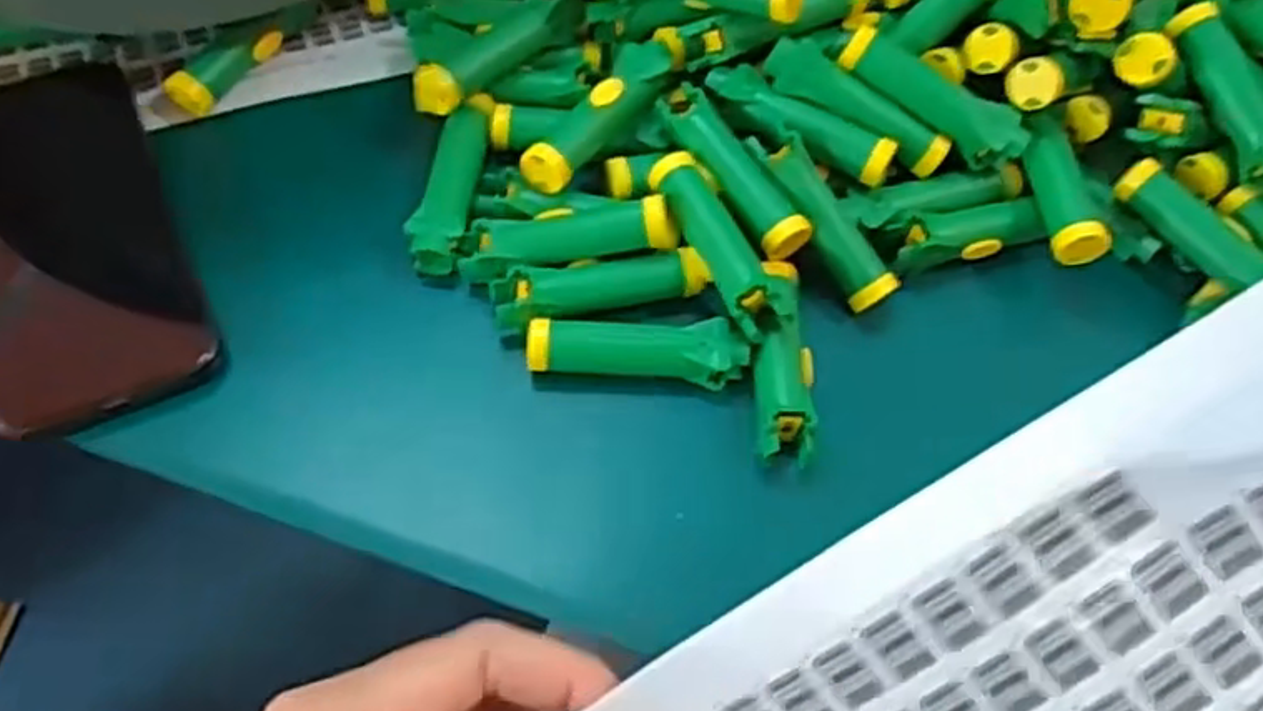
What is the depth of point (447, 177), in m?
0.42
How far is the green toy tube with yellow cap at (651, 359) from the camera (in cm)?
39.0
